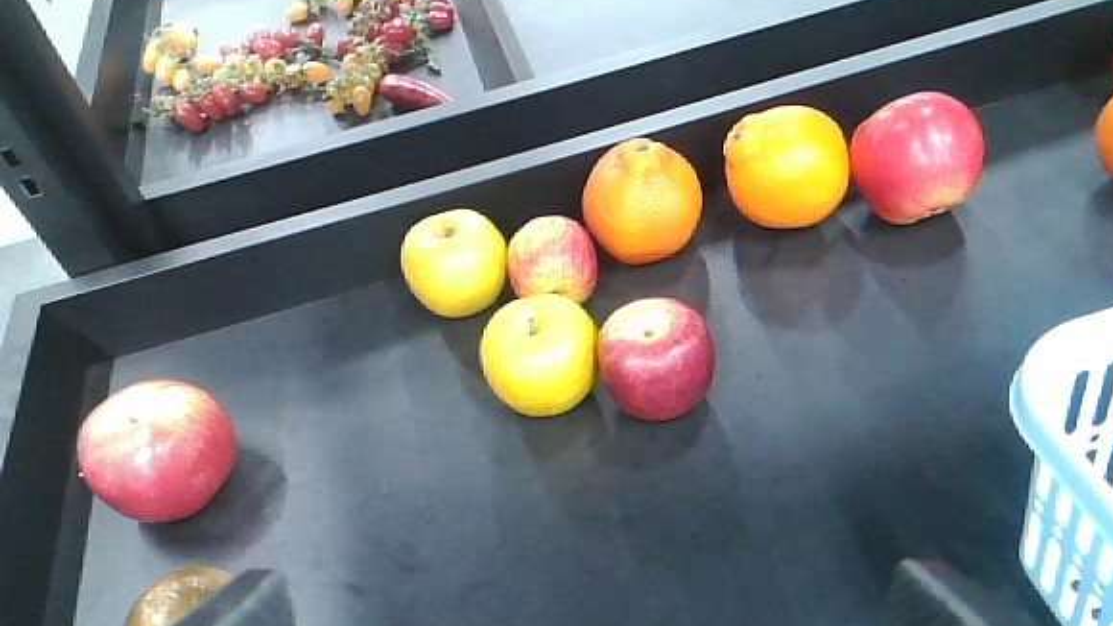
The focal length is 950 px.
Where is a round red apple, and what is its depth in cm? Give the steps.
Location: (160, 442)
Endpoints: (107, 397), (210, 501)
Size in pixels = √((210 - 107)² + (501 - 397)²) = 146 px
Physical size ≈ 9.3 cm
Distance = focal length × physical size / size in pixels = 950 × 9.3 / 146 = 60.5 cm
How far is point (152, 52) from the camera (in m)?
1.087
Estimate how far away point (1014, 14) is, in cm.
79.3
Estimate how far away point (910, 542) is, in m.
0.554
